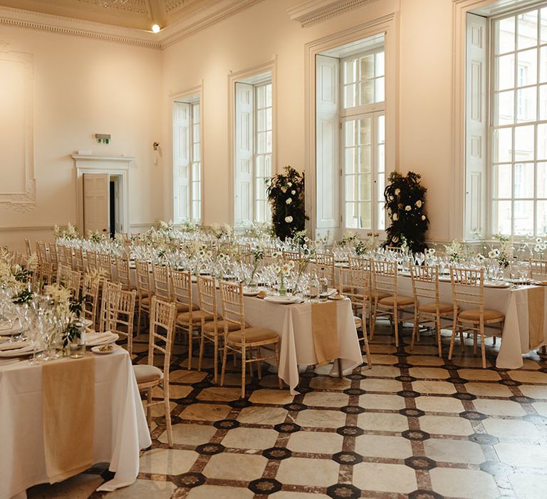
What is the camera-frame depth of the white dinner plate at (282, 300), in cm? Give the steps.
Edges: (264, 300), (302, 299)
Actual size across the view ≈ 36.3 cm
Size in the image = √((302 - 264)² + (300 - 299)²) = 38 px
Focal length ≈ 630 px
Depth = focal length · actual size / size in the image = 630 · 36.3 / 38 = 601.8 cm
